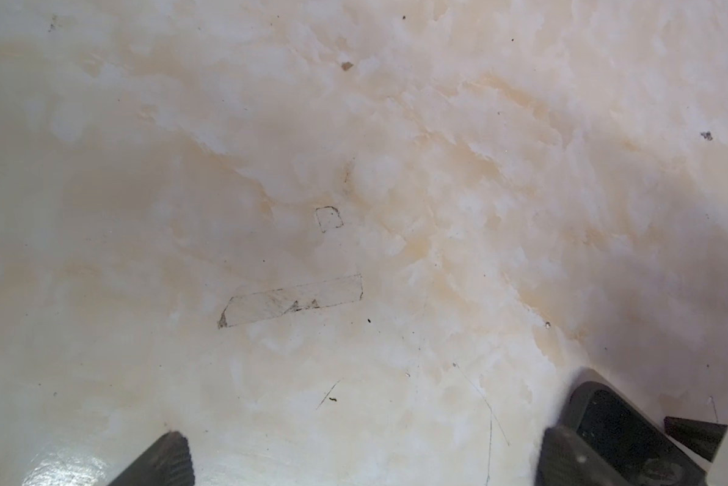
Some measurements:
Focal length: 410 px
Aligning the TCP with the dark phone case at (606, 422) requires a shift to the right.
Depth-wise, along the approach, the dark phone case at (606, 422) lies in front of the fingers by 0.101 meters.
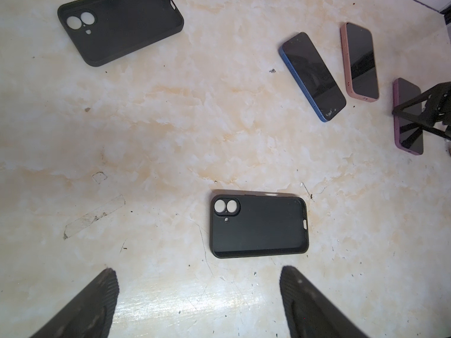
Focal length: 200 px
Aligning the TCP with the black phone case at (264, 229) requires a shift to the right.
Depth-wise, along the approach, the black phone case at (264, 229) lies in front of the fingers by 0.148 meters.
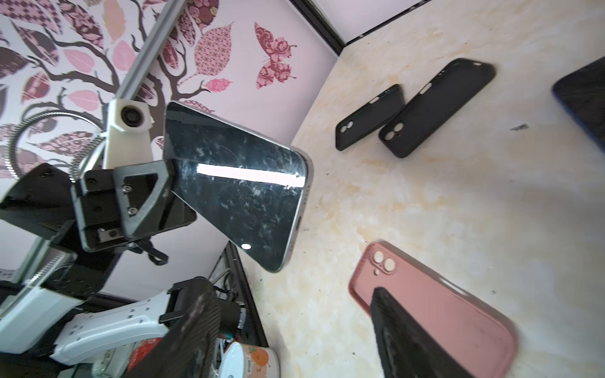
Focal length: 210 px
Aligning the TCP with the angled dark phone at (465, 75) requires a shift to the right.
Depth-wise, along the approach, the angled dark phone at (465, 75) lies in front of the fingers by 0.256 meters.
